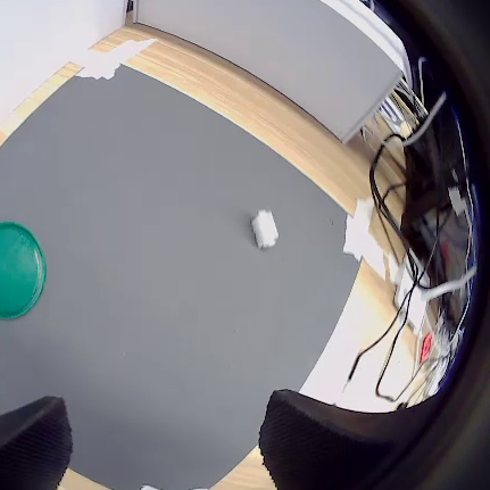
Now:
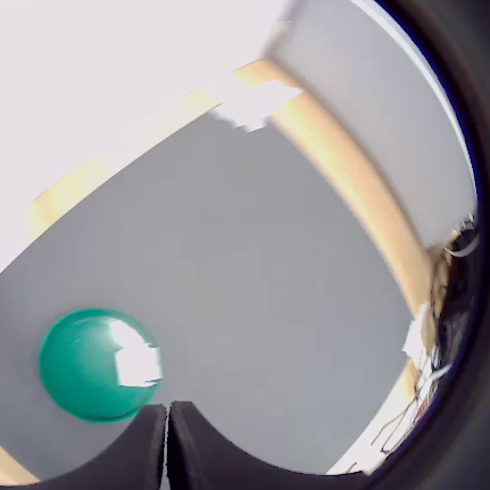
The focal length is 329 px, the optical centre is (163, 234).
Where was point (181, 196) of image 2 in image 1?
[51, 136]
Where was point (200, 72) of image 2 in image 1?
[66, 50]
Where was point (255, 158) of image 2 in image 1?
[110, 96]
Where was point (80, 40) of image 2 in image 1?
out of view
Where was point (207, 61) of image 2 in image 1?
[69, 42]
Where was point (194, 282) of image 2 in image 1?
[62, 191]
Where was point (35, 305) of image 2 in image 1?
out of view
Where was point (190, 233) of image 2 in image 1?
[58, 159]
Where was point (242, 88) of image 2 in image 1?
[106, 50]
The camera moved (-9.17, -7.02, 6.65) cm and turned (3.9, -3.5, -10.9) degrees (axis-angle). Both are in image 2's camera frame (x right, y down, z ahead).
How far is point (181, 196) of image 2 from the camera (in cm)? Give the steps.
Match in image 1: (51, 136)
Lens distortion: too large to triangulate
Depth ≈ 25.0 cm
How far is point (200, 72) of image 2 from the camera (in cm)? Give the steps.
Match in image 1: (66, 50)
Lens distortion: too large to triangulate
Depth ≈ 26.1 cm
